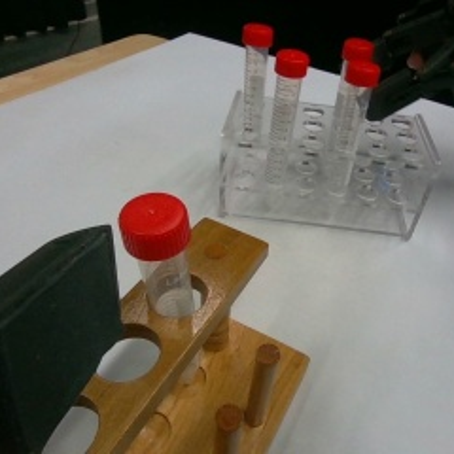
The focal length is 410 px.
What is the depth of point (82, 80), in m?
0.491
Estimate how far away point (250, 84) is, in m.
0.315
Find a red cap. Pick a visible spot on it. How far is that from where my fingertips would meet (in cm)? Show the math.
Where the fingertips would meet: pixel (311, 254), depth ≈ 11.4 cm
Red cap: pixel (154, 220), depth ≈ 12.3 cm
Forward = object depth - fingertip depth = 12.3 - 11.4 = 0.9 cm
Right of the fingertips ≈ -4.6 cm
Down from the fingertips ≈ -1.0 cm
Distance = √(forward² + right² + down²) = √(0.9² + (-4.6)² + (-1.0)²) = 4.8 cm
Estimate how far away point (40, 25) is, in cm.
219.1
